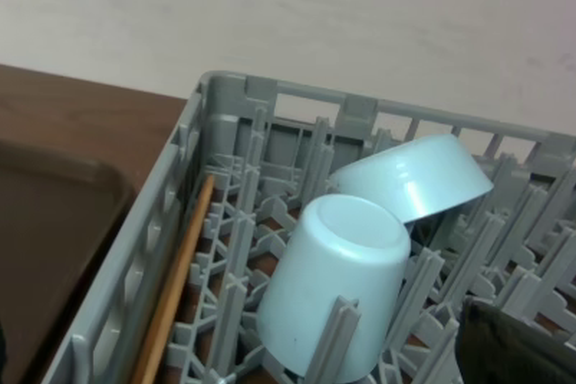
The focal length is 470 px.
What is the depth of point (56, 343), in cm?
27.9
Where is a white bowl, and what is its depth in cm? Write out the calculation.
Location: (420, 179)
Opposite edges: (399, 145), (422, 216)
Span in pixels = sqrt((422 - 399)**2 + (216 - 145)**2) = 75 px
Actual span ~ 5.0 cm
Distance from the camera = focal length * actual span / span in pixels = 470 * 5.0 / 75 = 31.3 cm
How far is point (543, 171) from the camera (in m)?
0.435
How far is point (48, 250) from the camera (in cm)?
34.2
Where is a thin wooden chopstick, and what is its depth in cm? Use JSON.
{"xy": [158, 331], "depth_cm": 27.1}
